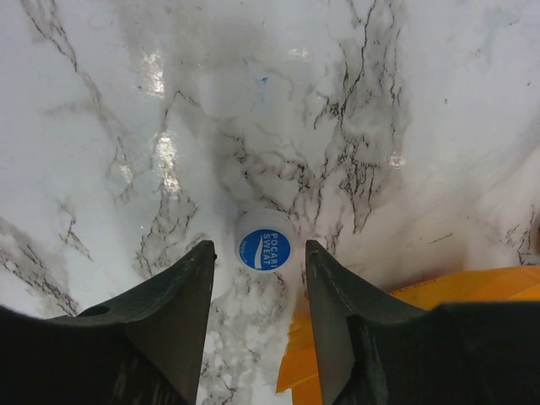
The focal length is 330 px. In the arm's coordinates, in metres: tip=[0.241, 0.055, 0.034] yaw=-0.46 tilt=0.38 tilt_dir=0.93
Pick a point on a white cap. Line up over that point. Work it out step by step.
White cap: pixel (263, 231)
Going straight down, the gripper lands at: (258, 238)
Offset right in the picture ≈ 0.003 m
Offset up in the picture ≈ 0.004 m
Picture right, in the arm's axes = (cos(yaw), sin(yaw)) = (cos(-0.46), sin(-0.46)) = (0.896, -0.444)
Picture up, in the arm's axes = (-sin(yaw), cos(yaw)) = (0.444, 0.896)
Move = offset right × picture right + offset up × picture up = 0.003 × (0.896, -0.444) + 0.004 × (0.444, 0.896) = (0.004, 0.002) m
New position = tip + move = (0.241, 0.055) + (0.004, 0.002) = (0.245, 0.057) m
Length of the move = √(0.004² + 0.002²) = 0.004 m
Lined up before moving (within 0.02 m)? 0.004 < 0.02, so yes
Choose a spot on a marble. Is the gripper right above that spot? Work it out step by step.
Marble: pixel (377, 120)
Going straight down, the gripper lands at: (258, 238)
Offset right in the picture ≈ 0.055 m
Offset up in the picture ≈ 0.051 m
Picture right, in the arm's axes = (cos(yaw), sin(yaw)) = (cos(-0.46), sin(-0.46)) = (0.896, -0.444)
Picture up, in the arm's axes = (-sin(yaw), cos(yaw)) = (0.444, 0.896)
Move = offset right × picture right + offset up × picture up = 0.055 × (0.896, -0.444) + 0.051 × (0.444, 0.896) = (0.072, 0.021) m
New position = tip + move = (0.241, 0.055) + (0.072, 0.021) = (0.313, 0.076) m
Length of the move = √(0.072² + 0.021²) = 0.075 m
Lined up (within 0.02 m)? 0.075 ≥ 0.02, so no
